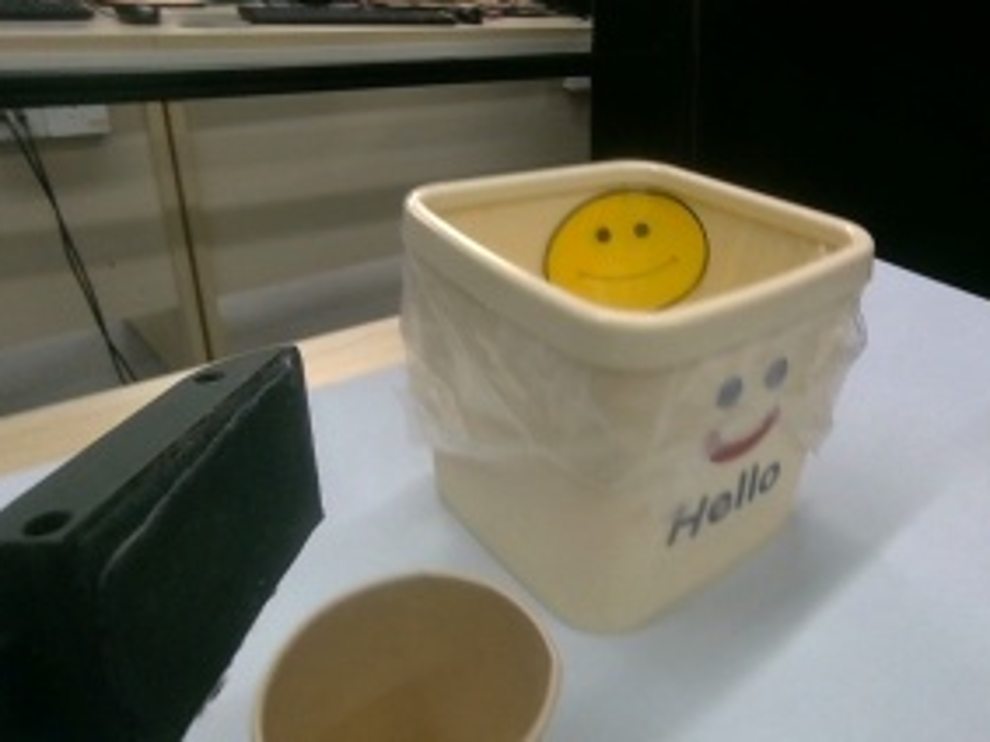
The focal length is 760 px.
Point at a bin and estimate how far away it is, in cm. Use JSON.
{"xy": [624, 414], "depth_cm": 25.0}
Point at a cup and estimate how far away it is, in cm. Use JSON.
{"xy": [421, 663], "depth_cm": 23.4}
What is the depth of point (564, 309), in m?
0.246
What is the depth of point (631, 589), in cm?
29.9
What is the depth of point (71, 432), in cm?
43.3
